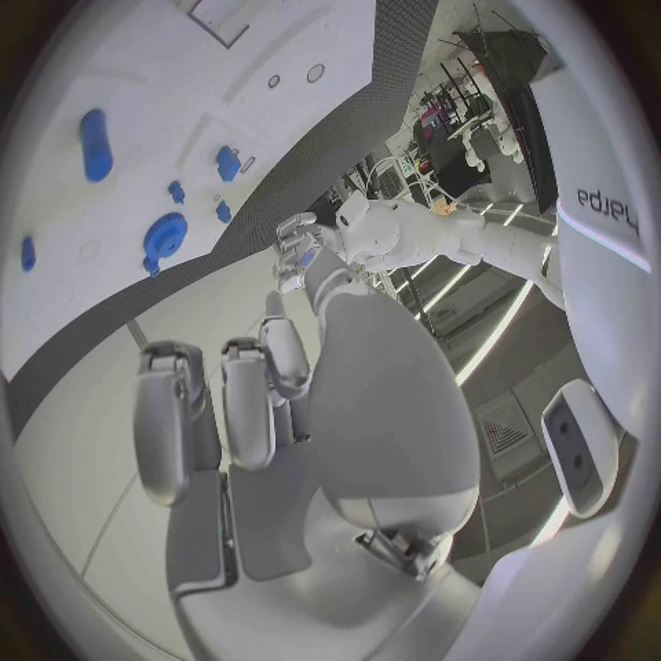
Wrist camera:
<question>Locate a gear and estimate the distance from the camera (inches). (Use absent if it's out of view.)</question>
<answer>(x=165, y=236), 7 inches</answer>
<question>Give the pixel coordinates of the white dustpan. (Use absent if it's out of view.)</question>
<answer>absent</answer>
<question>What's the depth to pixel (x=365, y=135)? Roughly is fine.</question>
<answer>~14 inches</answer>
